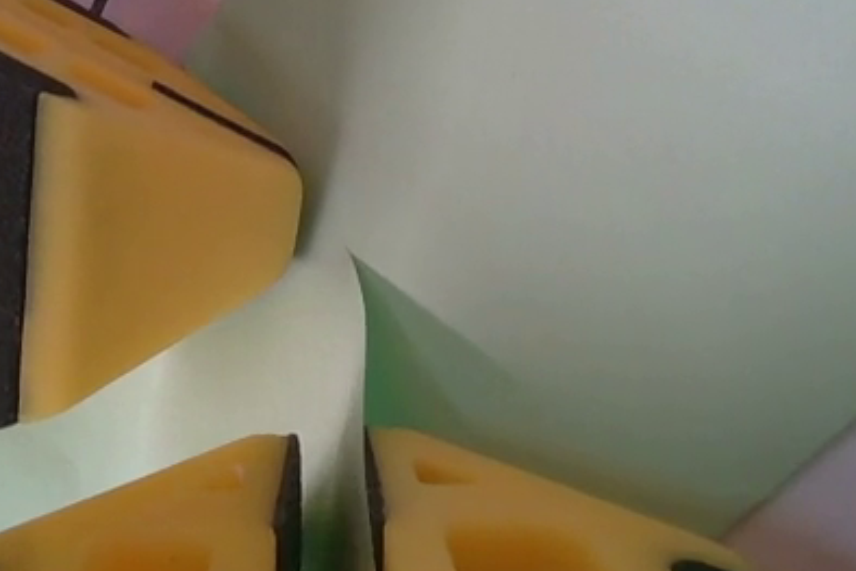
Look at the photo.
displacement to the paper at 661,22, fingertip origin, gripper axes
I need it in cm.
3.3 to the right / 4.6 up / 1.5 forward
